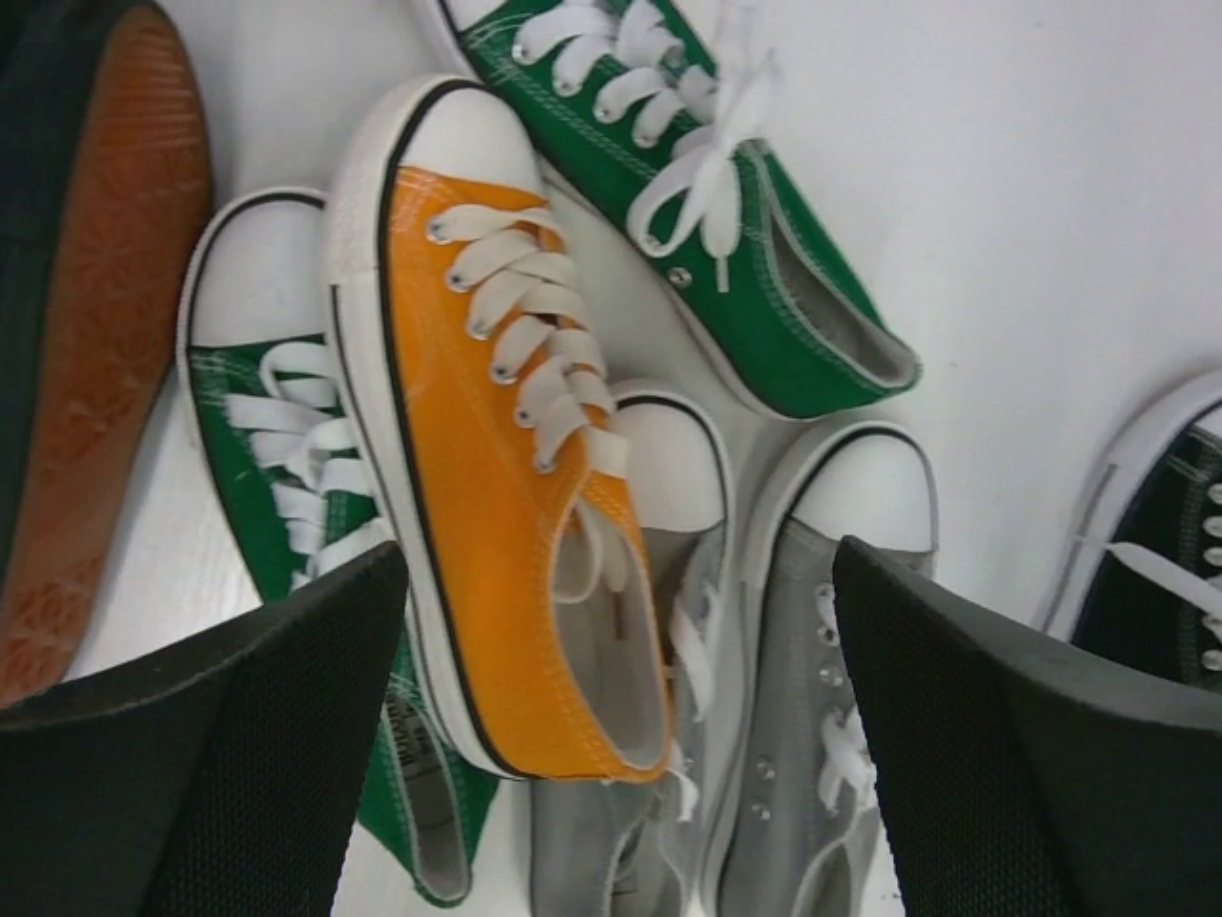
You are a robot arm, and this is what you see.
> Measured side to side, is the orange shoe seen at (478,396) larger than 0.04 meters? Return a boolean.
True
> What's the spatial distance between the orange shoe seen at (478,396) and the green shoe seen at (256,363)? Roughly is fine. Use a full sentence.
A string stretched from the orange shoe seen at (478,396) to the green shoe seen at (256,363) would measure 0.08 meters.
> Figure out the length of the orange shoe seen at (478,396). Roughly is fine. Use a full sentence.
Judging from the image, the orange shoe seen at (478,396) is about 0.22 meters long.
